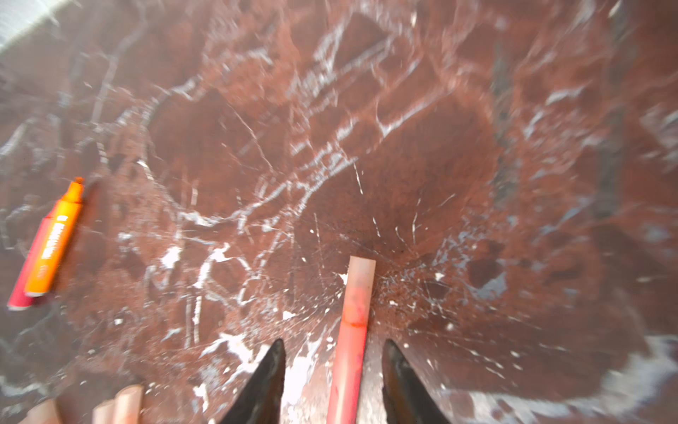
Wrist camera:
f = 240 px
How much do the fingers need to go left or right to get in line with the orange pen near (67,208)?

Left: 27.3 cm.

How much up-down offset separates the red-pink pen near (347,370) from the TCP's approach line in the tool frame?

Down: 4.3 cm.

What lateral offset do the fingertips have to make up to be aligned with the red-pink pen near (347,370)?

Right: 1.1 cm.

